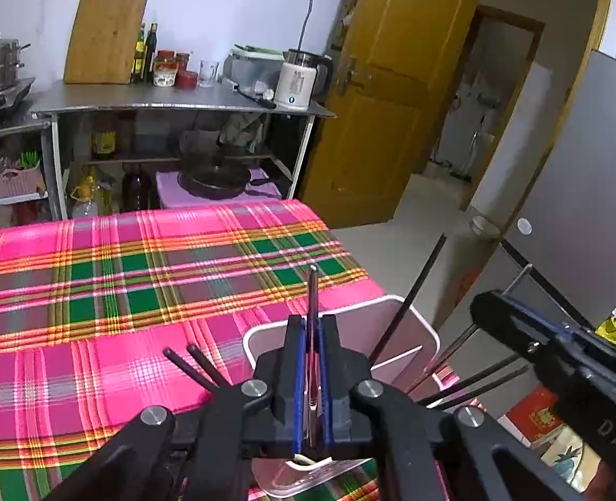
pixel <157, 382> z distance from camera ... 285 mm
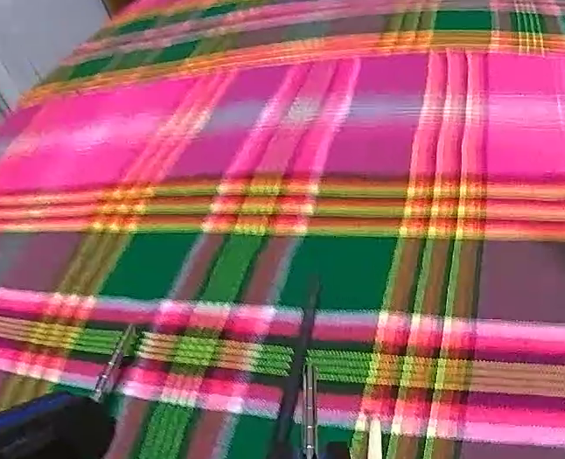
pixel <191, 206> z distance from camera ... 233 mm
